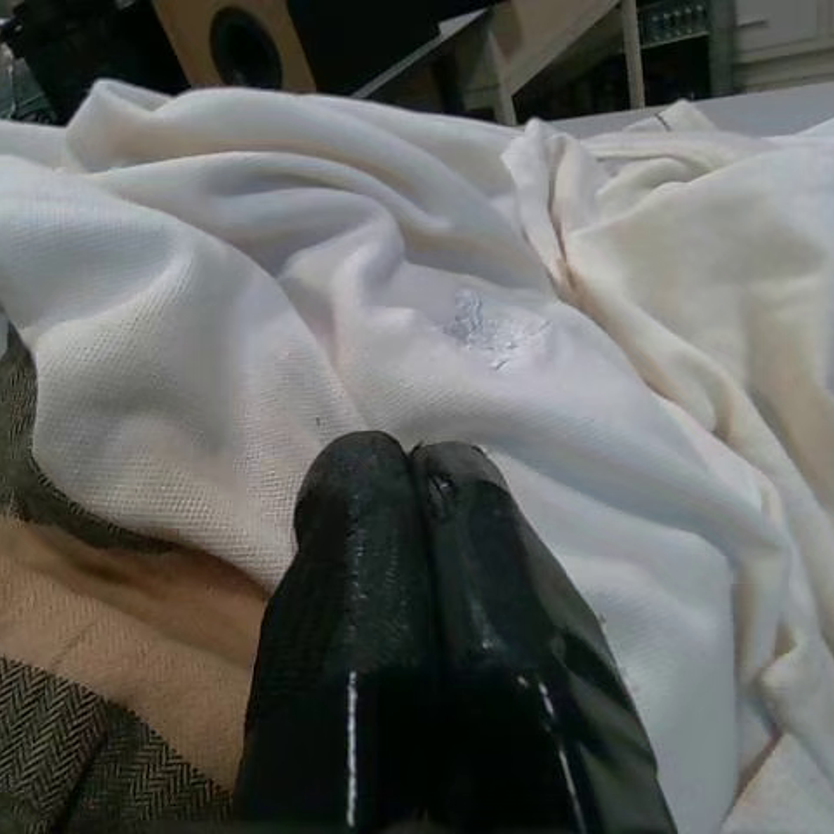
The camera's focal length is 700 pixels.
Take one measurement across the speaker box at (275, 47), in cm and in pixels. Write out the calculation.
Physical size ≈ 29.8 cm
Edges: (174, 47), (417, 47)
Size in the image = 417 − 174 = 243 px
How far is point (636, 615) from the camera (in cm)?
9.8
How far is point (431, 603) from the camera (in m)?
0.064
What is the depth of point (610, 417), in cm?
11.2
